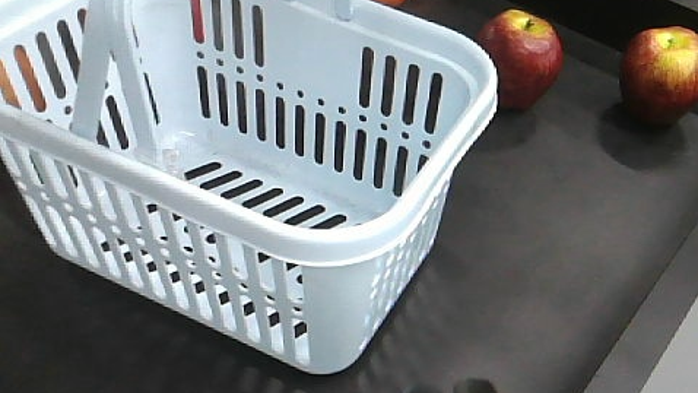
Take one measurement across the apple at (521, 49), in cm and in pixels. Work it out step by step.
Physical size ~ 7.8 cm
Edge pixels: (508, 9), (538, 98)
Size in pixels = sqrt((538 - 508)**2 + (98 - 9)**2) = 94 px
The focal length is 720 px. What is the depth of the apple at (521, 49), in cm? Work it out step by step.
Depth = focal length * physical size / size in pixels = 720 * 7.8 / 94 = 59.7 cm
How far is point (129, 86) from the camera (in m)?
0.32
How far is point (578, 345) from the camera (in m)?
0.49
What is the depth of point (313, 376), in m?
0.45
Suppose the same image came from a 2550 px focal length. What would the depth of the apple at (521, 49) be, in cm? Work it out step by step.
Depth = focal length * physical size / size in pixels = 2550 * 7.8 / 94 = 211.6 cm
